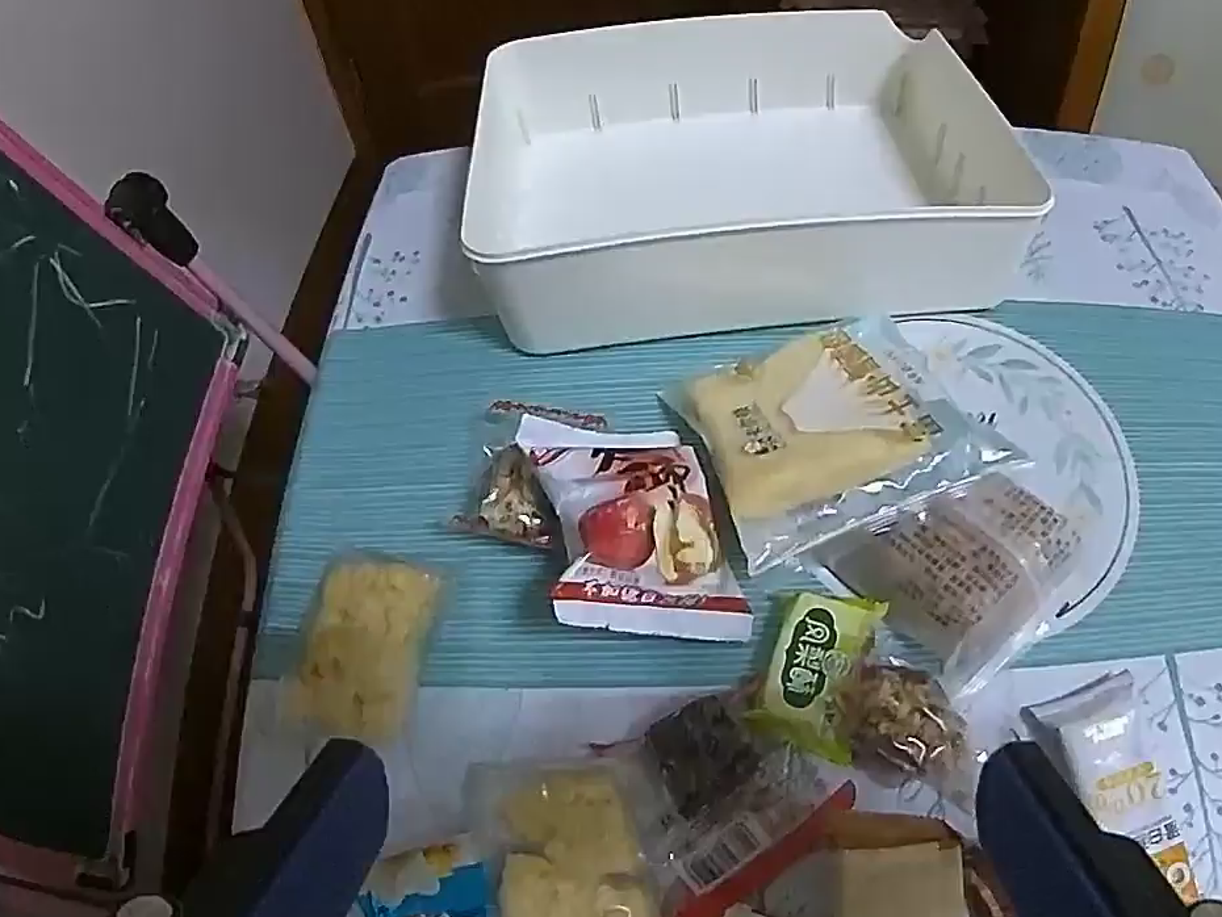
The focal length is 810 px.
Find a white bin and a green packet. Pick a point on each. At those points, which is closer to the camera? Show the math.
White bin: pixel (783, 167), depth ≈ 51.4 cm
Green packet: pixel (827, 636), depth ≈ 33.6 cm
Compare the depths: 33.6 < 51.4
Answer: green packet
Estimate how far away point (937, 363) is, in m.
0.423
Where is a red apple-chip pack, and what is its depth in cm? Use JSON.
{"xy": [630, 499], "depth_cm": 32.6}
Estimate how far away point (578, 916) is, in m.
0.279
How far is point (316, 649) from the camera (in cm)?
34.0
